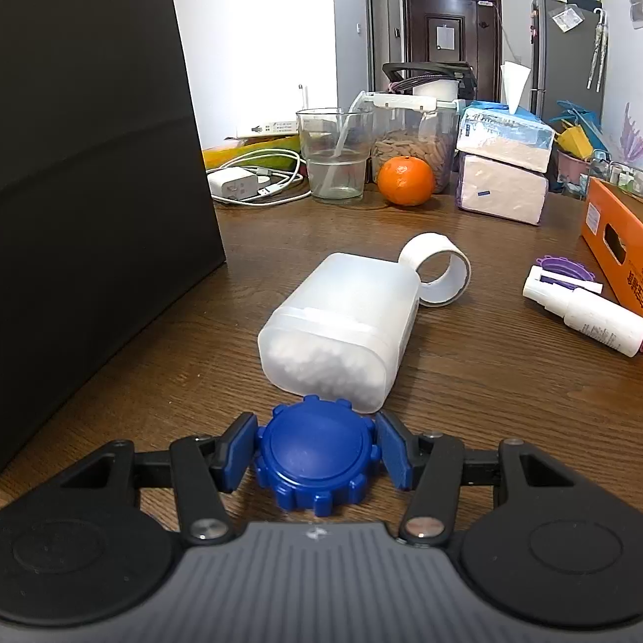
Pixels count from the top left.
Q: What's the z-distance of the blue ridged cap from the camera?
A: 5.2 in
Q: Width across the blue ridged cap, please.
A: 1.8 in
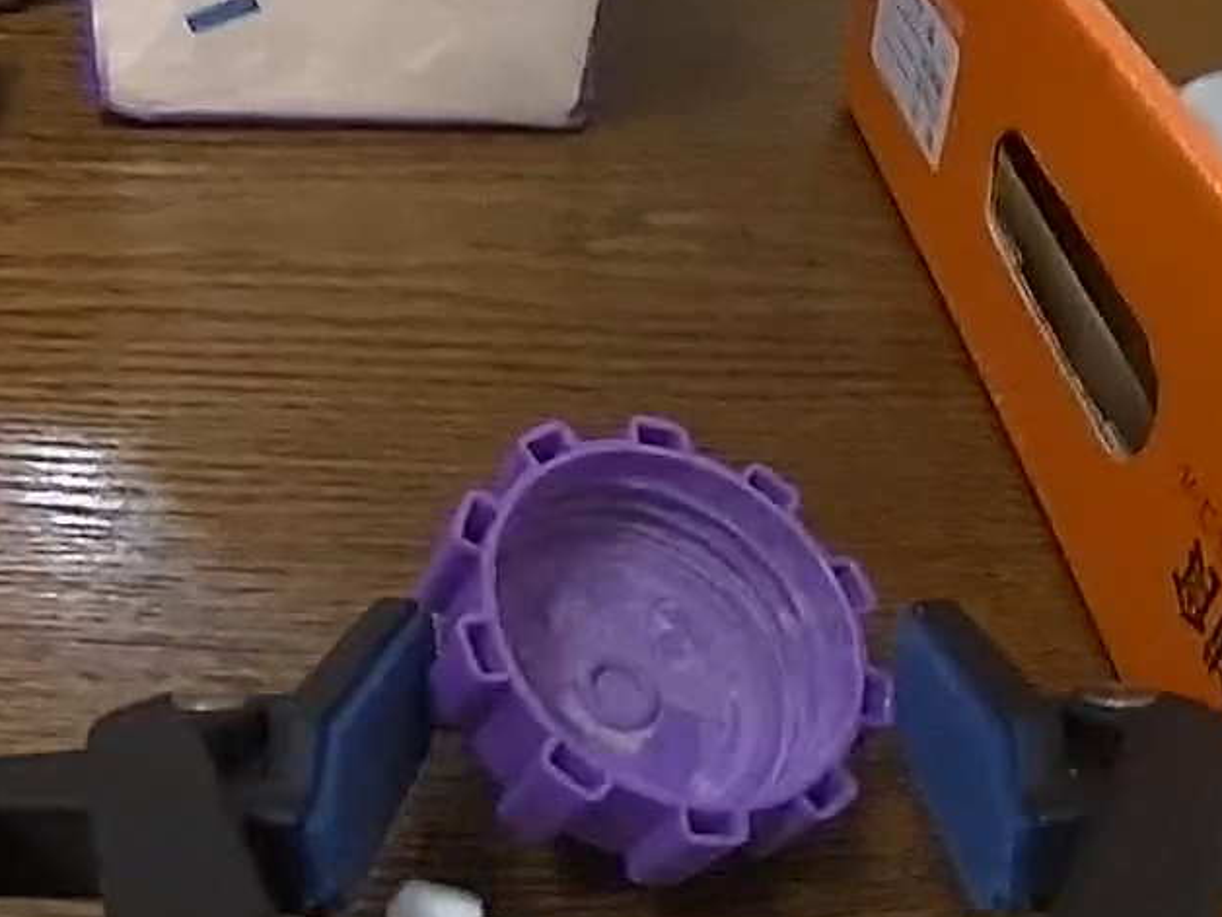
Q: What's the z-distance of the purple cap from the camera?
A: 6.2 in
Q: Width across the purple cap, please.
A: 1.9 in
